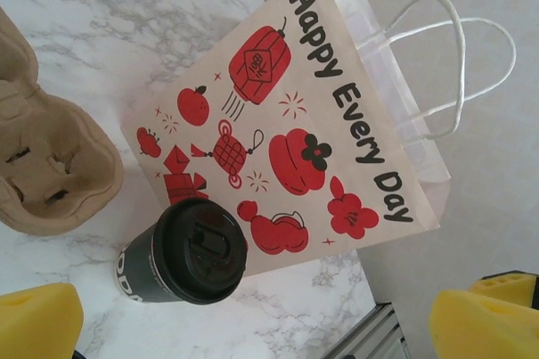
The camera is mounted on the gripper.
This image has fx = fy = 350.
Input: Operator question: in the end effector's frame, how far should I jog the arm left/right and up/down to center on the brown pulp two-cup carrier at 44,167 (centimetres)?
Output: Left by 18.9 cm, then down by 5.6 cm
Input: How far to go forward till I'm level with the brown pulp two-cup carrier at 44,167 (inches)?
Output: Approximately 8.2 in
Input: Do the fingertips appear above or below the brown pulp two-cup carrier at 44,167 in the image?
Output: Below
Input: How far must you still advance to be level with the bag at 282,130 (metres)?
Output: Approximately 0.212 m
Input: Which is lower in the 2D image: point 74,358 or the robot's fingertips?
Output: Point 74,358
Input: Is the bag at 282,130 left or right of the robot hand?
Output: Right
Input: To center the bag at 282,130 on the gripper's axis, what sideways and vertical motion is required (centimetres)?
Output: Right by 2.0 cm, then down by 2.3 cm
